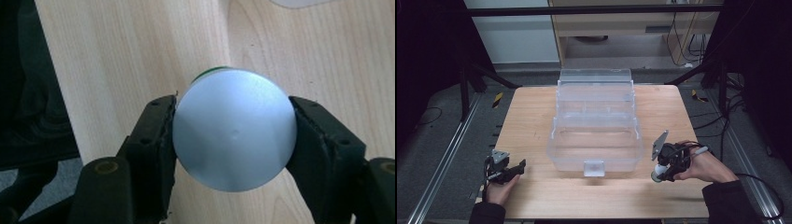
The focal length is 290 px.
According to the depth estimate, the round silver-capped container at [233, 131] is 3.4 in from the camera.
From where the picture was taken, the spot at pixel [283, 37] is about 7.8 in away.
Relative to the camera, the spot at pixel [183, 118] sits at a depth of 3.4 in.
